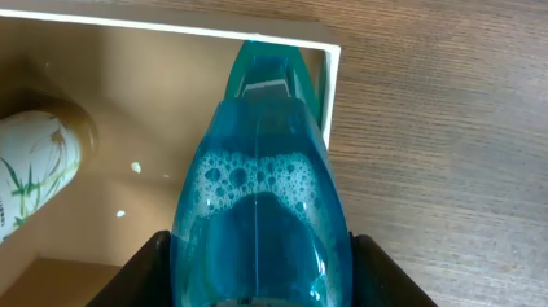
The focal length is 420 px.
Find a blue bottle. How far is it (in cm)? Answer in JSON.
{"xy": [259, 255], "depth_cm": 7.1}
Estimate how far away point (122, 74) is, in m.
0.262
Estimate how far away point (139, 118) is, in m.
0.269
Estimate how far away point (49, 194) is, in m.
0.222
